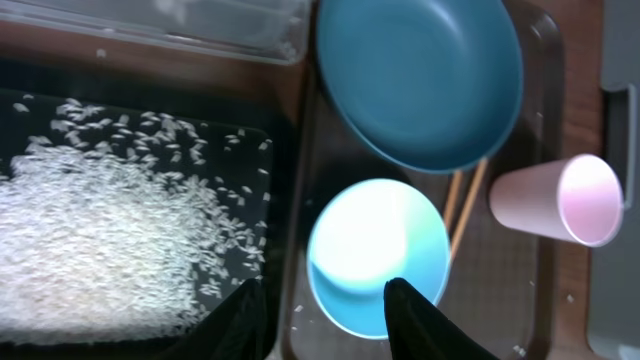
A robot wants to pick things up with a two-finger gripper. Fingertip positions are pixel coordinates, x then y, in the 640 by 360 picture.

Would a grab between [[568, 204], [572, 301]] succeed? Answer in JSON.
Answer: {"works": false, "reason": "finger_hits_object"}

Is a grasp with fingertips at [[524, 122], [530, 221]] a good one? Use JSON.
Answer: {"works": false, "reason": "finger_hits_object"}

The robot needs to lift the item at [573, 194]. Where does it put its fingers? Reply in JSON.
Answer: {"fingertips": [[548, 152], [554, 249]]}

